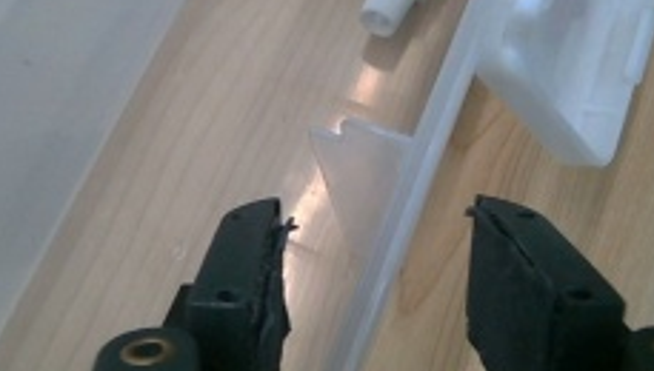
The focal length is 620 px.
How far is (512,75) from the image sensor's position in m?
0.116

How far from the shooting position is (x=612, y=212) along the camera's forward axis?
19.0 cm

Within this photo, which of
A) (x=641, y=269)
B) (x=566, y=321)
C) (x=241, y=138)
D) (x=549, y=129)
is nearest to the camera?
(x=566, y=321)

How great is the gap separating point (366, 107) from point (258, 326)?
14.3 cm

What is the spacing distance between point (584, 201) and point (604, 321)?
12.9cm

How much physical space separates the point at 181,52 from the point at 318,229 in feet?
0.278

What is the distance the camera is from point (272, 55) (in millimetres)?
222

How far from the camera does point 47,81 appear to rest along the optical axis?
0.229 metres

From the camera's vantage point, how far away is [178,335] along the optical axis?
0.072 m

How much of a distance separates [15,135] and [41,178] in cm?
2.1

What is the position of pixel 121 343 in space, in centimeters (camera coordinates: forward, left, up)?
(7.1, 2.4, -1.8)

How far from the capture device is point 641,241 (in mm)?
187

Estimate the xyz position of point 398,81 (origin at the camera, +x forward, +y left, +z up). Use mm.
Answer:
(213, -24, 35)

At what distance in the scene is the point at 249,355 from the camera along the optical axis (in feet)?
0.242

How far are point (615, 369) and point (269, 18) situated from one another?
0.601 ft

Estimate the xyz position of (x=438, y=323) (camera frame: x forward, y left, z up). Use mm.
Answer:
(185, -33, -42)

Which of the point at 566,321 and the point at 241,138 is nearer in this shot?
the point at 566,321

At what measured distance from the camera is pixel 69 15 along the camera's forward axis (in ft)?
0.782

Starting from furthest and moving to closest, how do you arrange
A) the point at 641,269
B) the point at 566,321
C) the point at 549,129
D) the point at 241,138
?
the point at 241,138
the point at 641,269
the point at 549,129
the point at 566,321

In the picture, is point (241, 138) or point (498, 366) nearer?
point (498, 366)

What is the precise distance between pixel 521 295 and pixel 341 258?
114mm

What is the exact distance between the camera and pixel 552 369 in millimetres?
74

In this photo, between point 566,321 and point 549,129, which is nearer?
point 566,321
